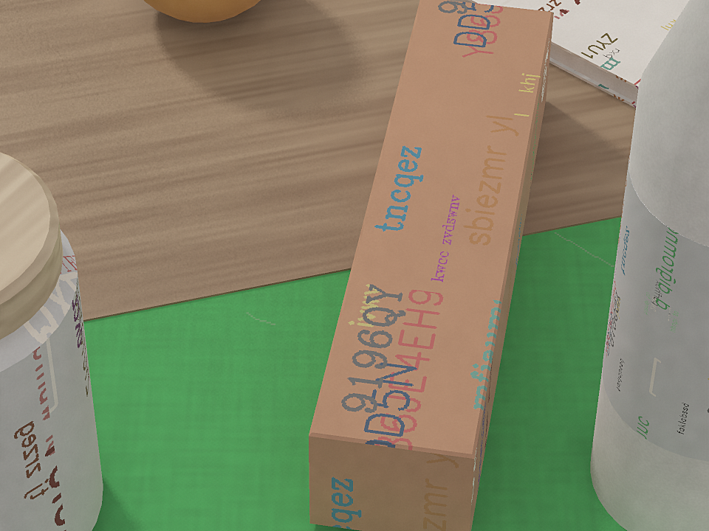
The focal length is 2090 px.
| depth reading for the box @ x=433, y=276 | 60.1 cm. |
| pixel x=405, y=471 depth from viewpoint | 56.2 cm. |
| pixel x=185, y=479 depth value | 59.7 cm. |
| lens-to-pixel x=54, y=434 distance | 53.4 cm. |
